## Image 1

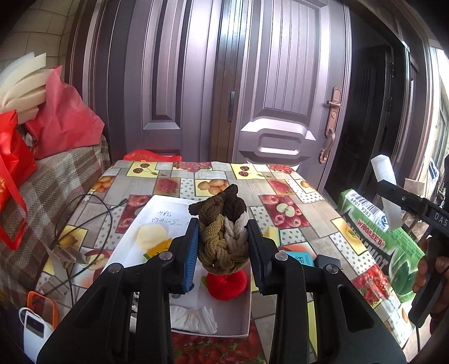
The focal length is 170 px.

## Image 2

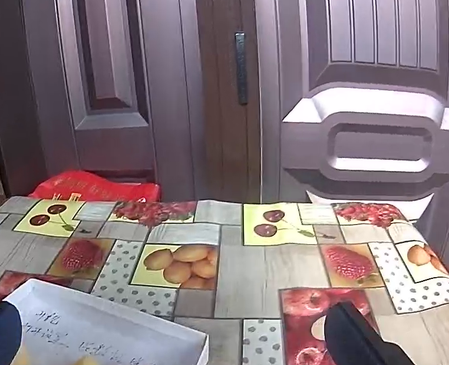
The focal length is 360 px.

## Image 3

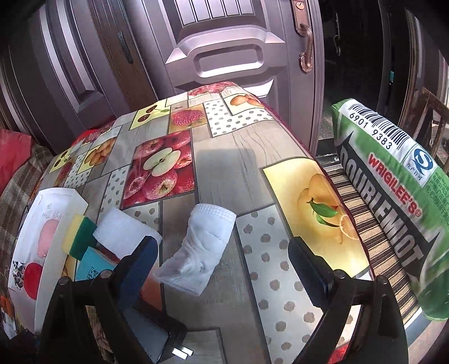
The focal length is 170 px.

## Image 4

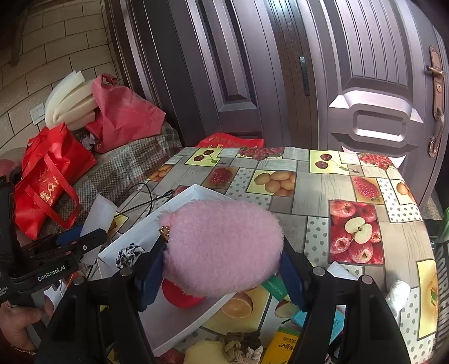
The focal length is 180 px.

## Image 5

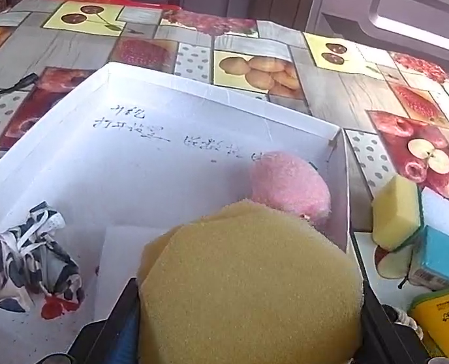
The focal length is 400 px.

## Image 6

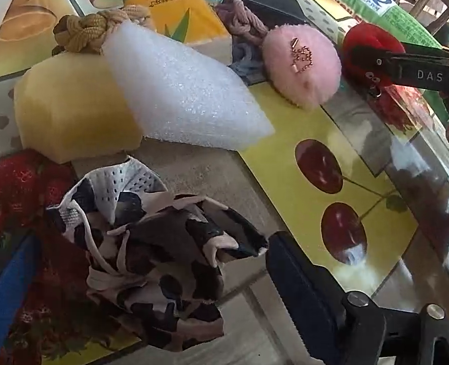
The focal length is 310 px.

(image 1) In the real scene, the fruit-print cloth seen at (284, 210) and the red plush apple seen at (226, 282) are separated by 0.333 metres, point to point.
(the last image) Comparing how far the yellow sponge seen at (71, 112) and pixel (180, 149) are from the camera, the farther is pixel (180, 149).
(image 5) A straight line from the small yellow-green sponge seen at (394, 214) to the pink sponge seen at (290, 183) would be 0.091 metres long.
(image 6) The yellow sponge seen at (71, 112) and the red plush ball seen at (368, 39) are 0.268 metres apart.
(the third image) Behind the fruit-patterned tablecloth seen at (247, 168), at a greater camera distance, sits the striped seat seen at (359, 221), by 0.083 metres.
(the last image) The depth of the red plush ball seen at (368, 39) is 0.251 metres.
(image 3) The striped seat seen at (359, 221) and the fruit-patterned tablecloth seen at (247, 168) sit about 0.313 metres from each other.
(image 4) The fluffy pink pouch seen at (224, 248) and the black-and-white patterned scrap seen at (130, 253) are 0.302 metres apart.
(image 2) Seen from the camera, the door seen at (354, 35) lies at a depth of 0.771 metres.
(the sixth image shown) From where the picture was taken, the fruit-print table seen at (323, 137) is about 0.216 metres away.
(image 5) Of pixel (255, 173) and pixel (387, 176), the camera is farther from pixel (387, 176).
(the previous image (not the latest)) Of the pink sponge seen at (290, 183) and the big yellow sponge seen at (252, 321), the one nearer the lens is the big yellow sponge.
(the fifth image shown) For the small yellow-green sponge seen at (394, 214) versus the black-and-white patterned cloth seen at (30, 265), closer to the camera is the black-and-white patterned cloth.
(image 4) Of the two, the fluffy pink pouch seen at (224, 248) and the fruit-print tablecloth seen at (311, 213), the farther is the fruit-print tablecloth.
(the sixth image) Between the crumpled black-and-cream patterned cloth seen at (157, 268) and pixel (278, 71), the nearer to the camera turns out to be the crumpled black-and-cream patterned cloth seen at (157, 268).
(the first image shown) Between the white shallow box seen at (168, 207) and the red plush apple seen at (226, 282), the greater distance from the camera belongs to the white shallow box.
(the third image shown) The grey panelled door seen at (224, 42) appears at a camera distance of 0.514 metres.
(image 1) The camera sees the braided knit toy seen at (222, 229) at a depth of 0.110 metres.
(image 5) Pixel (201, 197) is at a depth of 0.331 metres.
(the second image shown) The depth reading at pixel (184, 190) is 0.953 metres.
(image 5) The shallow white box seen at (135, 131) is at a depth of 0.380 metres.
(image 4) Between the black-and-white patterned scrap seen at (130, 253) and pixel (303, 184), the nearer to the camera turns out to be the black-and-white patterned scrap seen at (130, 253).
